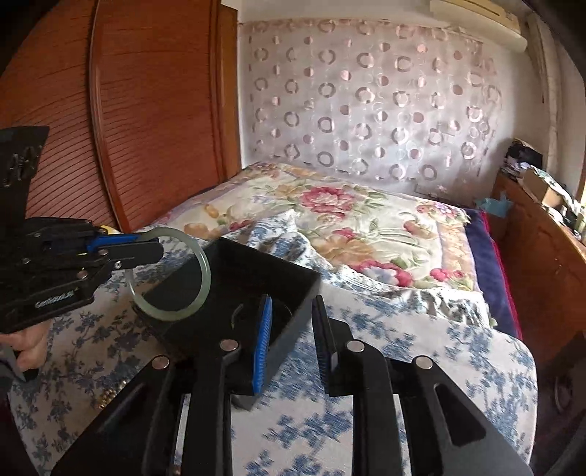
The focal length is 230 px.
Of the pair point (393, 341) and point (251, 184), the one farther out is point (251, 184).
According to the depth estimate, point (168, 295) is 20 centimeters from the camera.
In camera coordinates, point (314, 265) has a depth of 60 centimeters.
